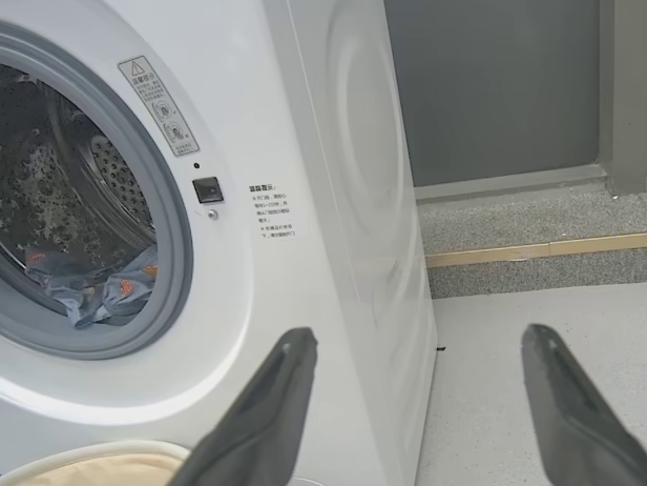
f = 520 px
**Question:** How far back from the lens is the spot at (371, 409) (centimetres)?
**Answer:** 53.8

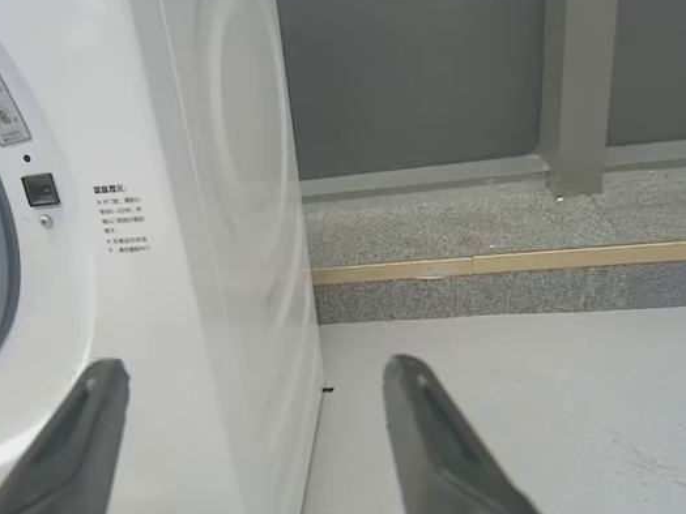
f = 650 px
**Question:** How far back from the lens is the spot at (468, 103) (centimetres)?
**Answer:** 130.9

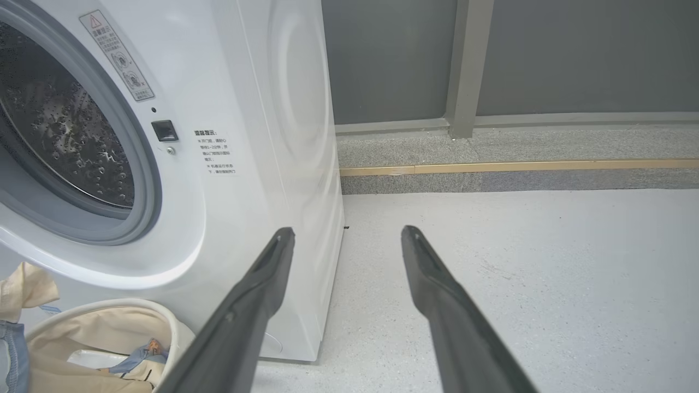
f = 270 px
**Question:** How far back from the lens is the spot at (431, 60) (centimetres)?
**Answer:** 104.8

